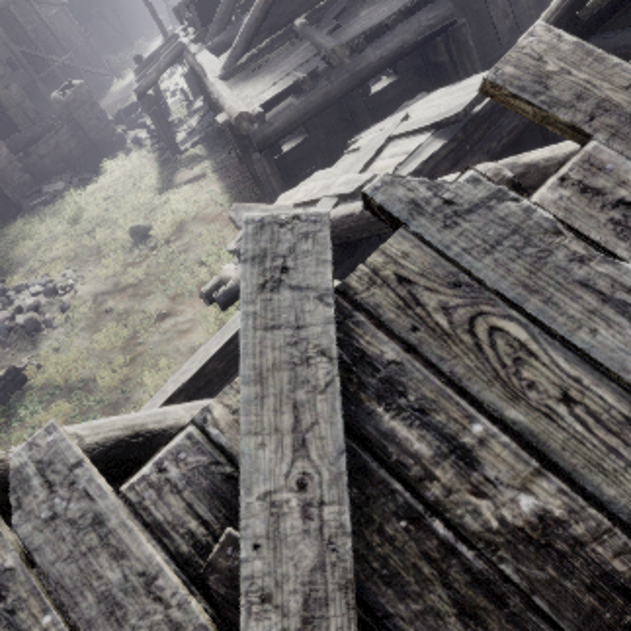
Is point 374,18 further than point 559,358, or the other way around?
point 374,18

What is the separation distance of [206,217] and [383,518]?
16.2 metres

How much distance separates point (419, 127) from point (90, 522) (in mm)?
8327

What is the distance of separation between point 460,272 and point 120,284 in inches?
610

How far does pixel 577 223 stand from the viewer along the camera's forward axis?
2642 millimetres

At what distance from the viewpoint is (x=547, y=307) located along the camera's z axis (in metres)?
2.46

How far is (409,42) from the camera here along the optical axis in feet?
43.7

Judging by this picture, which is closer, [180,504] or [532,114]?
[180,504]

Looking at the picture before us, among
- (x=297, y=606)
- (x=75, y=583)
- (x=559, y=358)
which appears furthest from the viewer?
(x=559, y=358)

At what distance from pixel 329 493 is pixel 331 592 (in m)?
0.33

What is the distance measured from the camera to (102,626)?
199 centimetres

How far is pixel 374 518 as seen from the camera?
2155 mm

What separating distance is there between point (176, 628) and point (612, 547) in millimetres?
1449

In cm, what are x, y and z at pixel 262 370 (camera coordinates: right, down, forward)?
(-21, 22, 236)

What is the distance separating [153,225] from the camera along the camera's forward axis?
1843 centimetres

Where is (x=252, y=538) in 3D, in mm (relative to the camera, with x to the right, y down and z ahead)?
(-215, 761, 2035)

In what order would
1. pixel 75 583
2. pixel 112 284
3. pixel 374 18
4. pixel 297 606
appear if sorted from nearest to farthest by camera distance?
pixel 297 606 < pixel 75 583 < pixel 374 18 < pixel 112 284

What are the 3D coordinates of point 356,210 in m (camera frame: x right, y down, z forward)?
(0.43, -1.19, 7.71)

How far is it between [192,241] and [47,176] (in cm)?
1477

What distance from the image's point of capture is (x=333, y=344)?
7.83ft

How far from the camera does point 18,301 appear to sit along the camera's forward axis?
55.0ft

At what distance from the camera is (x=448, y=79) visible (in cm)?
1569

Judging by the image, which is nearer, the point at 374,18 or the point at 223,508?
the point at 223,508
